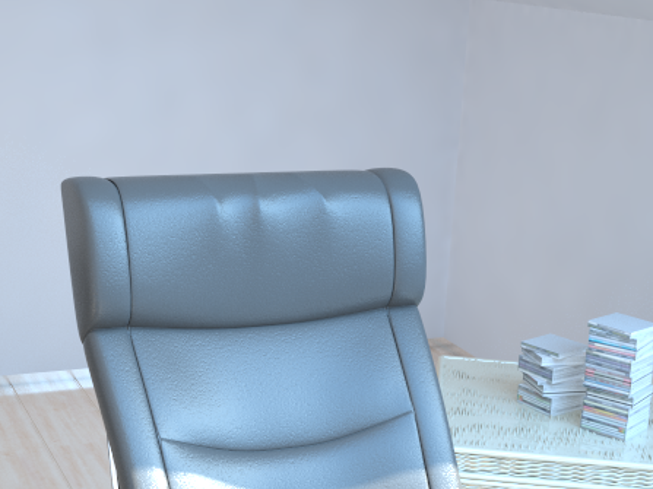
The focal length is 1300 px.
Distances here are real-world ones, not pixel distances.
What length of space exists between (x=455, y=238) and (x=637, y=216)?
1.25 m

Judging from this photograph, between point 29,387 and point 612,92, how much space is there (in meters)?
2.41

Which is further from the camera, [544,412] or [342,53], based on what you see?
[342,53]

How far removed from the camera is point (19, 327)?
4896mm

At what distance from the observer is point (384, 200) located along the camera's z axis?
8.83 feet

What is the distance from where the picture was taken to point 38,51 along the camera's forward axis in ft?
15.4

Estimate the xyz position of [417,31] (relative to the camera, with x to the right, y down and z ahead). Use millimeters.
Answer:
(367, -864, 5288)

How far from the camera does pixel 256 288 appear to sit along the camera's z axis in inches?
102

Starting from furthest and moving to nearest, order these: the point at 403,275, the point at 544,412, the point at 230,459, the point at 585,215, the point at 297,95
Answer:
the point at 297,95, the point at 585,215, the point at 544,412, the point at 403,275, the point at 230,459

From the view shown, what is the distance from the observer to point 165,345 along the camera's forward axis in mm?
2510

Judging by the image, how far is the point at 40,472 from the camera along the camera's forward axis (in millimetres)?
4166

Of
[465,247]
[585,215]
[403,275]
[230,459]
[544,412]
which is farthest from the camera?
[465,247]

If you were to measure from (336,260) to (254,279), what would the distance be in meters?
0.18

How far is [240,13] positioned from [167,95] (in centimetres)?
42

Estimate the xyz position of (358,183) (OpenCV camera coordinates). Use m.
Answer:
(0.07, -0.13, 2.70)

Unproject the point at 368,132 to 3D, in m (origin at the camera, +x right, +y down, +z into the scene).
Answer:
(0.17, -0.46, 5.31)

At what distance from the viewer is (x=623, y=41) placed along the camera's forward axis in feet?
14.6

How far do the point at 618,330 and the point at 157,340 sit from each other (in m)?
1.32

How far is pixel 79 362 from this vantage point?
5.02 m

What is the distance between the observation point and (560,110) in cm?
480

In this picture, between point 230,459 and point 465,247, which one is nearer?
point 230,459

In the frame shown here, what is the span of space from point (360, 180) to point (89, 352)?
0.67 m

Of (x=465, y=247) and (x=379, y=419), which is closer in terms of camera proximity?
(x=379, y=419)
